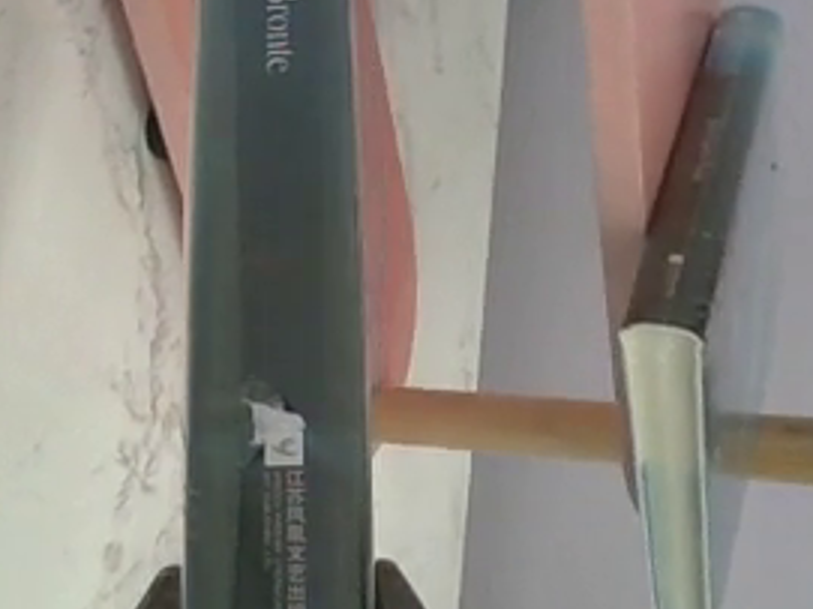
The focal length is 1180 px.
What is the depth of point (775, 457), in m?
0.519
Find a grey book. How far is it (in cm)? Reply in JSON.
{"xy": [694, 343], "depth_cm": 34.7}
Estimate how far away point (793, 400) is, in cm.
80.2
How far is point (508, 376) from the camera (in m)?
0.879
